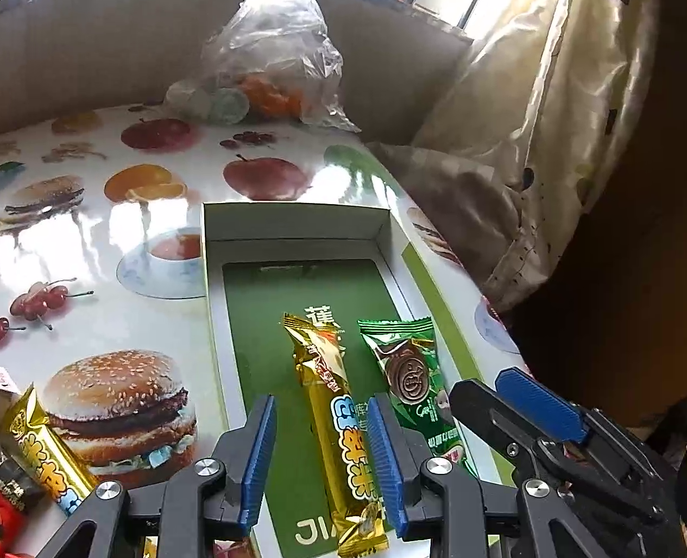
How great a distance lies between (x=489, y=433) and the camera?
0.11 metres

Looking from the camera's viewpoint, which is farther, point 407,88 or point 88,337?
point 407,88

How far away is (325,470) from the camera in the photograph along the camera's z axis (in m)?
0.14

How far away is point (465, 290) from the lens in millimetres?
288

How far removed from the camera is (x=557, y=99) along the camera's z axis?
428 mm

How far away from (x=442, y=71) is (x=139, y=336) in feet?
2.27

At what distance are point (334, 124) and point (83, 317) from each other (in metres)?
0.34

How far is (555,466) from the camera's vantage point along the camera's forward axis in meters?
0.08

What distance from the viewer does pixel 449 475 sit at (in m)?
0.07

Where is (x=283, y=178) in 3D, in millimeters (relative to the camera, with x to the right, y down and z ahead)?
(-58, -100, 316)

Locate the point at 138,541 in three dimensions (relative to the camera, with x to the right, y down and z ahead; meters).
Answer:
(-0.050, 0.064, 0.051)

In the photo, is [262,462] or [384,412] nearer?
[262,462]

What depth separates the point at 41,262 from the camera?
169 millimetres

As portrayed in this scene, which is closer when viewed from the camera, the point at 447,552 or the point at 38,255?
the point at 447,552

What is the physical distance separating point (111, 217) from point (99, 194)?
1.55 inches

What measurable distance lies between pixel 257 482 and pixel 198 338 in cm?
12.7

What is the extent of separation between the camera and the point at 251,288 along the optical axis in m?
0.21

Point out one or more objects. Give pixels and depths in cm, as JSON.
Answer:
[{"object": "green Milo packet", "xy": [408, 379], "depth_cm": 18.8}, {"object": "curtain", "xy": [539, 118], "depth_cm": 44.8}, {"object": "gold snack bar", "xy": [340, 433], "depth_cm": 14.7}, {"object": "shallow white-and-green box", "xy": [300, 224], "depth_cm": 24.8}]
